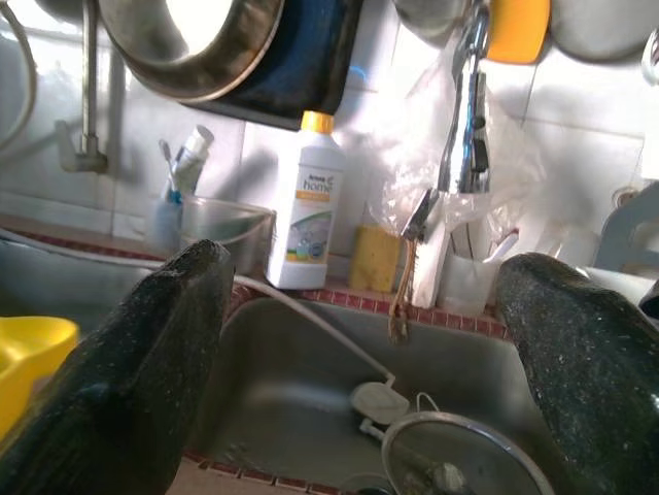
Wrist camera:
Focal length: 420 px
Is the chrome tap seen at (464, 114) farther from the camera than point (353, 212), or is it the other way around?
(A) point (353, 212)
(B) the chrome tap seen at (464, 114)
A
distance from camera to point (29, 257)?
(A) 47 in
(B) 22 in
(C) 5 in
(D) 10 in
B
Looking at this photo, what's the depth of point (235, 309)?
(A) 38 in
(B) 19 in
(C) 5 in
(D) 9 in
B
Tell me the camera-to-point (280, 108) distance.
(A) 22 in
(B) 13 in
A
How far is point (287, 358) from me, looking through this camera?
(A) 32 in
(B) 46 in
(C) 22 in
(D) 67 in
C
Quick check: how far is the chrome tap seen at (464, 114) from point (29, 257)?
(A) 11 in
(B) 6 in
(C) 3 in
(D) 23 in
D
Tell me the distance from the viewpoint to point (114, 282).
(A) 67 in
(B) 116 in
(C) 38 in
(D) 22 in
D
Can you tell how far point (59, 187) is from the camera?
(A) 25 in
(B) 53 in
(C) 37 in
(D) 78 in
A
